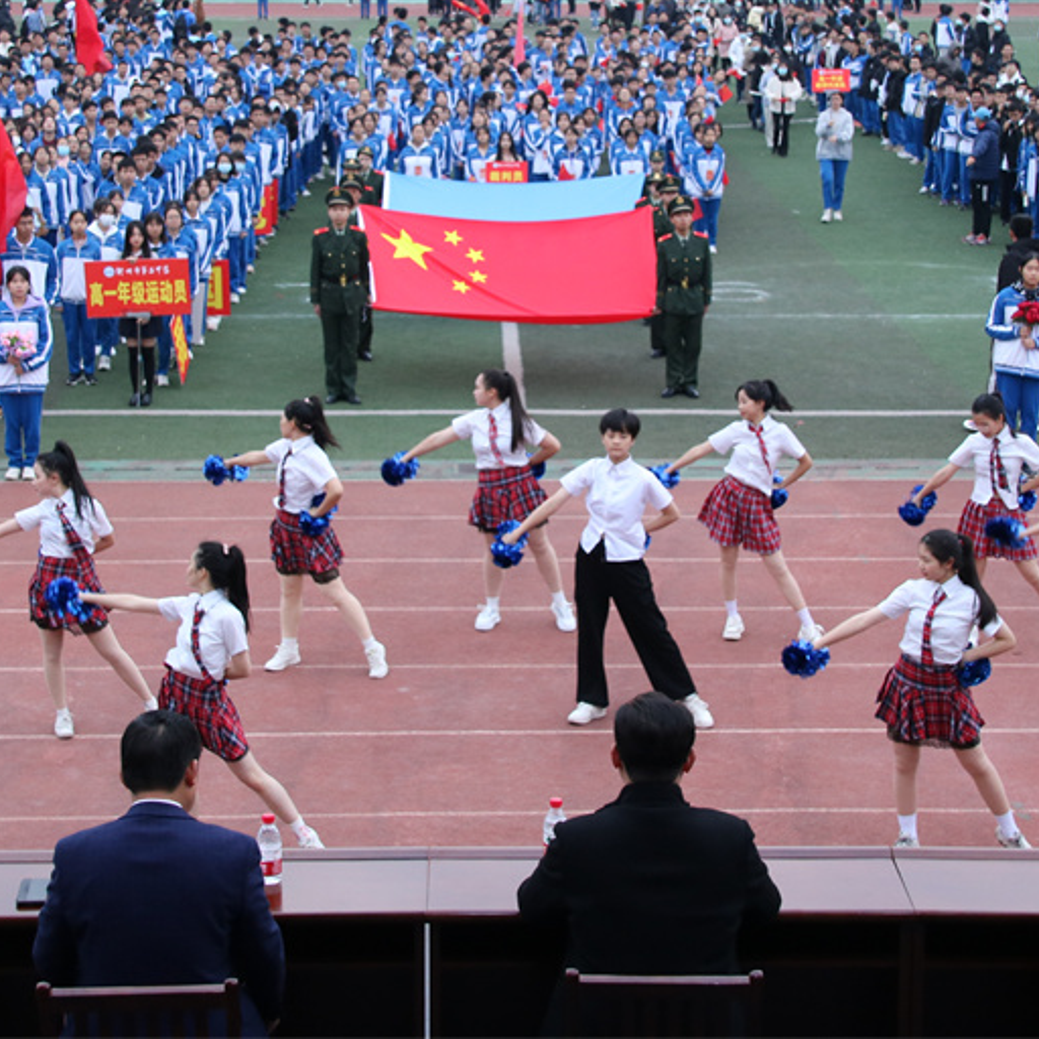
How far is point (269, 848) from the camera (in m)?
4.99
